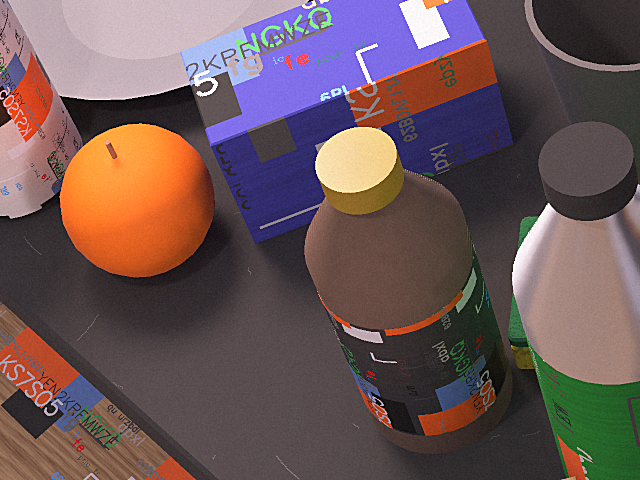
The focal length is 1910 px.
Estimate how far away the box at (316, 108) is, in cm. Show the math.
Real span ≈ 12.7 cm
Endpoints: (212, 149), (487, 44)
Apparent span = √((487 − 212)² + (149 − 44)²) = 294 px
Distance = focal length × real span / apparent span = 1910 × 12.7 / 294 = 82.5 cm
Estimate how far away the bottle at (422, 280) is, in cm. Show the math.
Real span ≈ 6.1 cm
Endpoints: (329, 318), (477, 259)
Apparent span = √((477 − 329)² + (318 − 259)²) = 159 px
Distance = focal length × real span / apparent span = 1910 × 6.1 / 159 = 73.3 cm
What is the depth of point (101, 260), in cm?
85.0
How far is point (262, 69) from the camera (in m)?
0.838
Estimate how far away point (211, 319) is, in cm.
85.7
